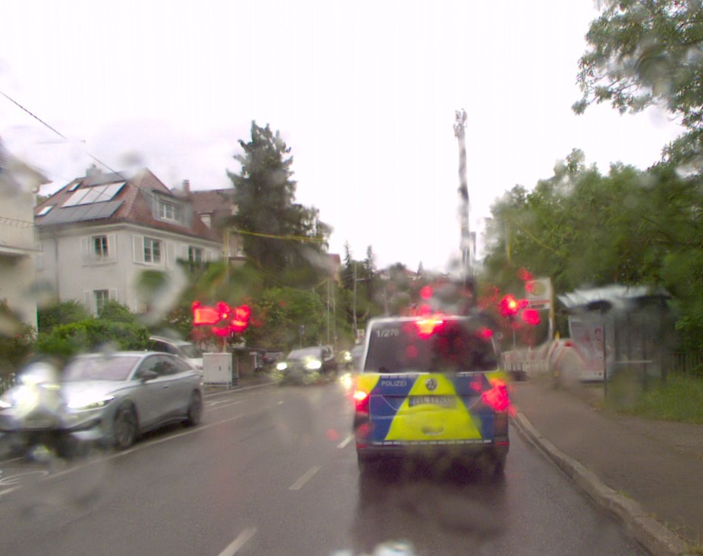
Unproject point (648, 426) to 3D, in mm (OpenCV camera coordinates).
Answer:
(5057, 2481, 9887)

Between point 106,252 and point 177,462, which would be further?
point 106,252

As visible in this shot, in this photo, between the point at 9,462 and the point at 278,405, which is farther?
the point at 278,405

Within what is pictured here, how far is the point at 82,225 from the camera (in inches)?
1444

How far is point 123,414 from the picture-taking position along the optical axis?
9824 mm

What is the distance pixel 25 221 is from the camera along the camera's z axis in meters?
25.8

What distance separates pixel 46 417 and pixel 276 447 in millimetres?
3420

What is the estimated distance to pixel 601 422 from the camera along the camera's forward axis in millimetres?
10575

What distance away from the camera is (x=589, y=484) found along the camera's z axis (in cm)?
614

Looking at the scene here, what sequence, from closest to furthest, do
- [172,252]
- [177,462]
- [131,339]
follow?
[177,462]
[131,339]
[172,252]

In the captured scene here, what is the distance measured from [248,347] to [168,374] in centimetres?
2467

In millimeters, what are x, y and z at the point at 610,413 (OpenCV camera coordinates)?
(5200, 2678, 11741)

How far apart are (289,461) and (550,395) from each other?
32.7 feet

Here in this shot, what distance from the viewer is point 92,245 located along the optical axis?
37105 millimetres

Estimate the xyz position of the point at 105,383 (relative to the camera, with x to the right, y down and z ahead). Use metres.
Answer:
(-3.91, 1.71, 10.21)

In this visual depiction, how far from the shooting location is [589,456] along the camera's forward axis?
24.3ft

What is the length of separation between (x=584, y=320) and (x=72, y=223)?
30275mm

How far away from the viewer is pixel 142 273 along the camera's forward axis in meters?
37.0

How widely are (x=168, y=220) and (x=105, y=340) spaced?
824 inches

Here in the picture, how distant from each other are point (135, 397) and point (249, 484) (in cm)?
395

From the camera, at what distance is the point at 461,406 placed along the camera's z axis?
689 cm

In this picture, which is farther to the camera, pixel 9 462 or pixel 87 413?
pixel 87 413

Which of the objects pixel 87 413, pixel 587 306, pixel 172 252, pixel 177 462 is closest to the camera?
pixel 177 462
